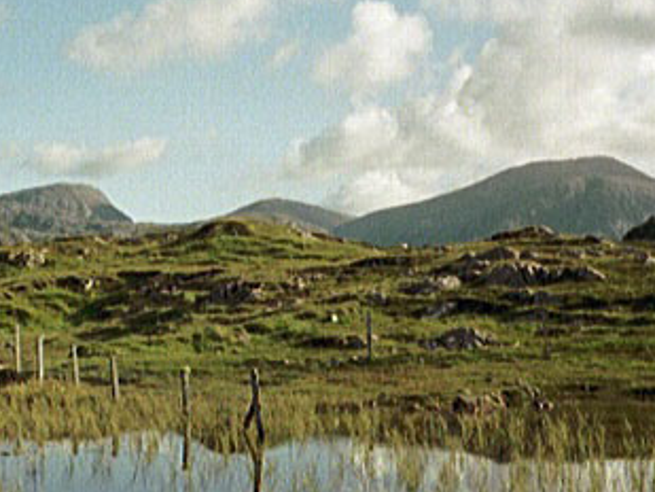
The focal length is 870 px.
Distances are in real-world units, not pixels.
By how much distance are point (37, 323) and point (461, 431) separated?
53428mm

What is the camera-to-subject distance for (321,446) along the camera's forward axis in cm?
2787

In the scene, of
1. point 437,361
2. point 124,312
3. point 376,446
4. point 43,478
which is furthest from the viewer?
point 124,312

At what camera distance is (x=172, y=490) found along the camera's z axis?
21836 millimetres

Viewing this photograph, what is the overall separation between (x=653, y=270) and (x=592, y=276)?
819 cm

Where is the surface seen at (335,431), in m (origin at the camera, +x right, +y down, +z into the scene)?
(0.25, 6.53, 30.70)

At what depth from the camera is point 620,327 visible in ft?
190

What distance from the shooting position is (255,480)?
23.1 m

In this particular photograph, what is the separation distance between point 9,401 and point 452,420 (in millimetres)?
18598

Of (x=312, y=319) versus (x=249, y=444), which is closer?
(x=249, y=444)

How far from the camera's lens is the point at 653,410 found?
120 ft

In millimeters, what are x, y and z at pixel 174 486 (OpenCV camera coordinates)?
(-3994, 6367, 22293)

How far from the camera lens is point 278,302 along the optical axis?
73.2 meters

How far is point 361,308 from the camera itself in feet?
219

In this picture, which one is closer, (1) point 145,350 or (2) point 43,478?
(2) point 43,478

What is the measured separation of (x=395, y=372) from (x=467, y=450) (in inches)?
762

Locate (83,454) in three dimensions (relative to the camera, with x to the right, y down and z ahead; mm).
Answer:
(-7659, 6631, 26305)

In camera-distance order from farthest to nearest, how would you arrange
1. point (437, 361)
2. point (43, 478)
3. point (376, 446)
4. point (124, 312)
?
1. point (124, 312)
2. point (437, 361)
3. point (376, 446)
4. point (43, 478)

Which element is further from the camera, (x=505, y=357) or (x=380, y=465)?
(x=505, y=357)

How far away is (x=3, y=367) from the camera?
47.1 metres

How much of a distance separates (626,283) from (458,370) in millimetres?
29260

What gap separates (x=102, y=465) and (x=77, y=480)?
6.21 ft

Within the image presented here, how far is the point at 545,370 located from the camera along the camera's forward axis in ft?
153
